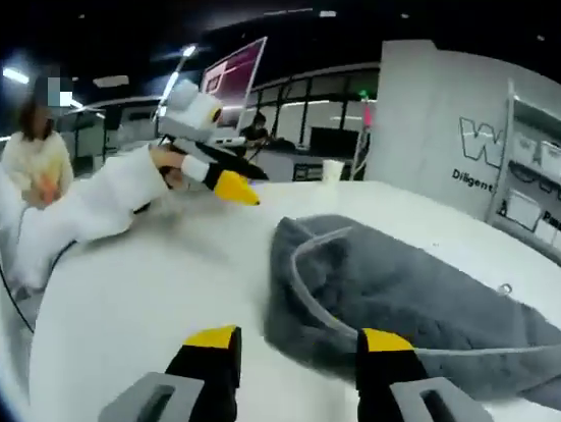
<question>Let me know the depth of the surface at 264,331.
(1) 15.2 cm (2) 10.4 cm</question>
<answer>(1) 15.2 cm</answer>
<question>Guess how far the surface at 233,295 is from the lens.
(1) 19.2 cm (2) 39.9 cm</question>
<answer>(1) 19.2 cm</answer>
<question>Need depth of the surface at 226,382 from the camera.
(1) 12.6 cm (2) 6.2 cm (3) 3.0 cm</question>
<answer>(2) 6.2 cm</answer>
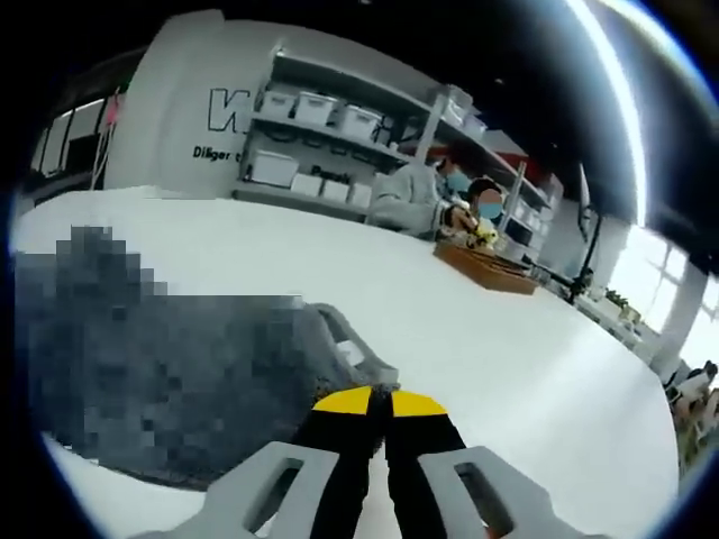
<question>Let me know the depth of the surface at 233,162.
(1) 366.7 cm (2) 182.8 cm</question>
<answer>(2) 182.8 cm</answer>
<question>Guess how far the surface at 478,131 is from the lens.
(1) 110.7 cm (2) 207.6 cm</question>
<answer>(2) 207.6 cm</answer>
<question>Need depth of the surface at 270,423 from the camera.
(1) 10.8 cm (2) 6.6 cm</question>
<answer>(1) 10.8 cm</answer>
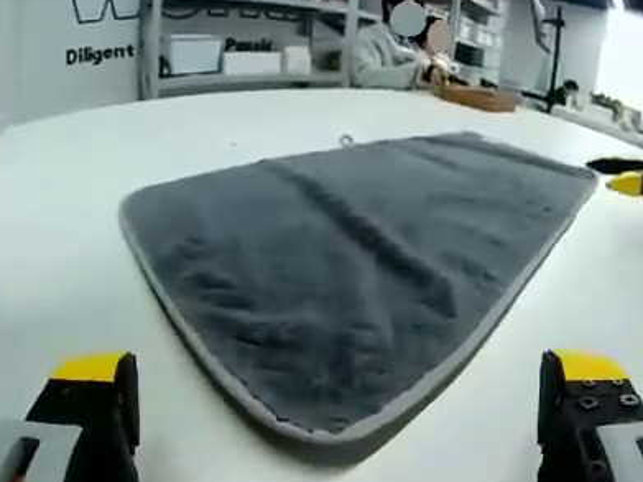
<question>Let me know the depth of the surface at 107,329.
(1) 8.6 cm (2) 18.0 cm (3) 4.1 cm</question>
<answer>(2) 18.0 cm</answer>
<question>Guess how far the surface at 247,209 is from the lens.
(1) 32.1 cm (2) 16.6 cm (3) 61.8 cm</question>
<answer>(1) 32.1 cm</answer>
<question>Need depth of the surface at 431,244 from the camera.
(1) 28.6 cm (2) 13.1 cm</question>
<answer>(1) 28.6 cm</answer>
